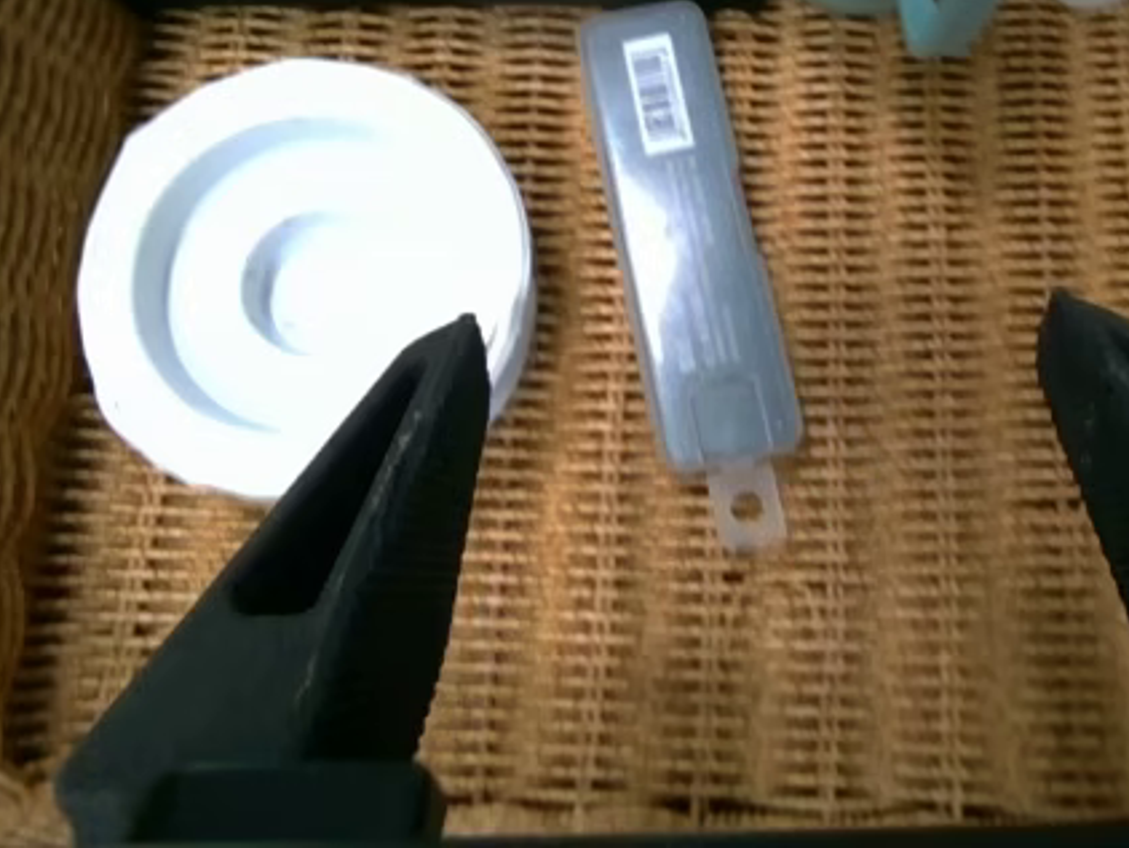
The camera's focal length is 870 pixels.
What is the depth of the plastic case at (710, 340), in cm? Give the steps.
True size ≈ 14.5 cm
Endpoints: (633, 8), (758, 547)
Size in pixels = √((758 − 633)² + (547 − 8)²) = 553 px
Depth = focal length × true size ÷ size in pixels = 870 × 14.5 ÷ 553 = 22.8 cm
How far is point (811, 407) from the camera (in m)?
0.225
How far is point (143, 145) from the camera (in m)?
0.201
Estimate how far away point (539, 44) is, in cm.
24.7
